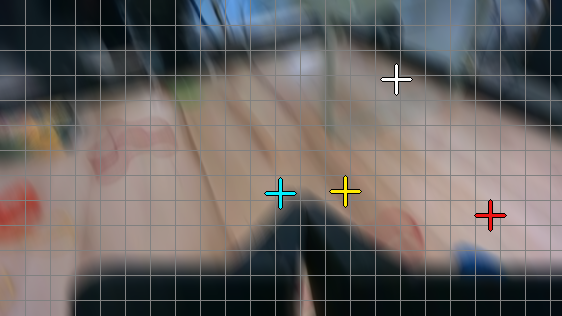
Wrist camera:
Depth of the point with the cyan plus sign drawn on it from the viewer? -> About 30.4 centimeters.
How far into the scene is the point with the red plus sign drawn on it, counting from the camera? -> Maybe 26.0 centimeters.
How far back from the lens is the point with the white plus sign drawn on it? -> Estimated at 46.8 centimeters.
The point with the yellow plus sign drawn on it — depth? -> Maybe 29.8 centimeters.
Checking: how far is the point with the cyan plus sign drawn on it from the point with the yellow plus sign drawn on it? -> approx 6.8 centimeters
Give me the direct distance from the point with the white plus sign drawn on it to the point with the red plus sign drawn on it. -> That's roughly 27.8 centimeters.
